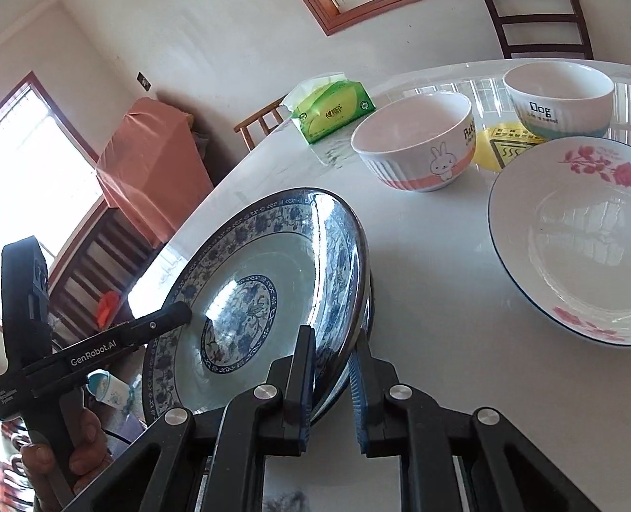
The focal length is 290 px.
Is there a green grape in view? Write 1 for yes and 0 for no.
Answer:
0
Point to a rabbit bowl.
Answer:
(415,149)
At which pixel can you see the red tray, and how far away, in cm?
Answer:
No red tray in view.
